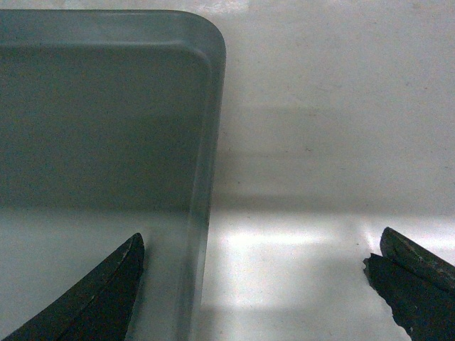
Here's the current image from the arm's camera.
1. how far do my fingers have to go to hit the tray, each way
left by 7.1 cm / up by 3.4 cm / forward by 6.7 cm
